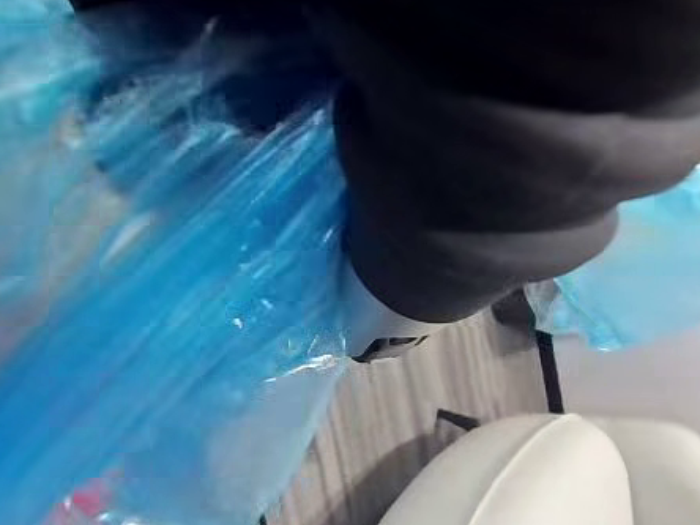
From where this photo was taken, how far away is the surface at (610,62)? 70 millimeters
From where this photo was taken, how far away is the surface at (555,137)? 75 millimeters
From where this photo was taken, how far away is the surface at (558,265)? 97 millimeters
